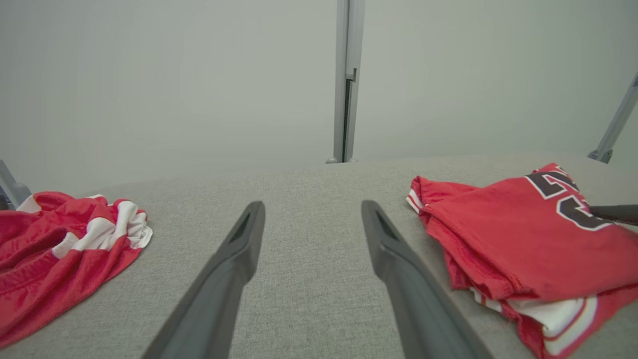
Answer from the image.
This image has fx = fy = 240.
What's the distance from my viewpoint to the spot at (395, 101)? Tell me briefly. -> The distance from the camera to the spot at (395, 101) is 72.4cm.
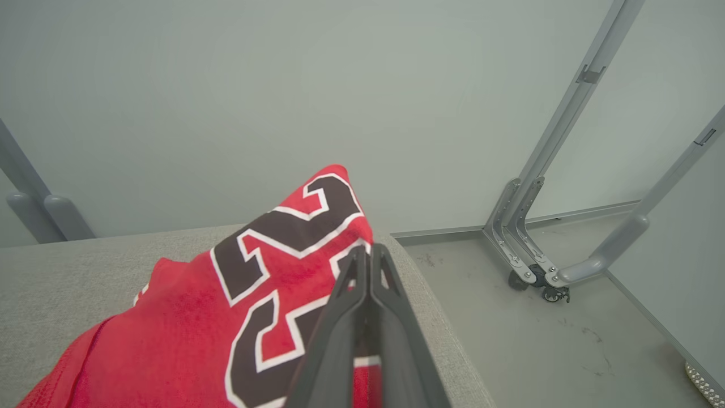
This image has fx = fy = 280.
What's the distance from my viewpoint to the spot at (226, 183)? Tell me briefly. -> The distance from the camera to the spot at (226, 183) is 53.9cm.
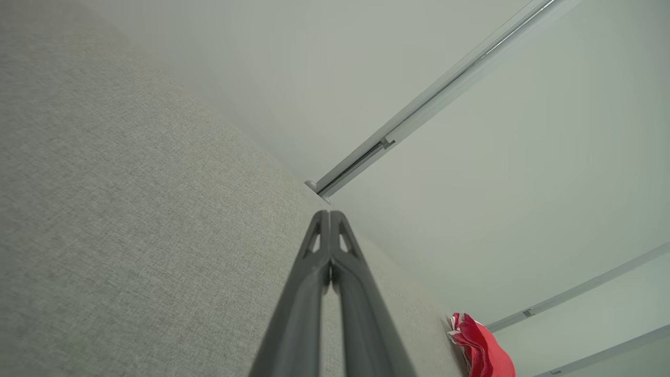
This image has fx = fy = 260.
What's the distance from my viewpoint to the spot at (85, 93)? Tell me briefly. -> The distance from the camera to the spot at (85, 93) is 21.6cm.
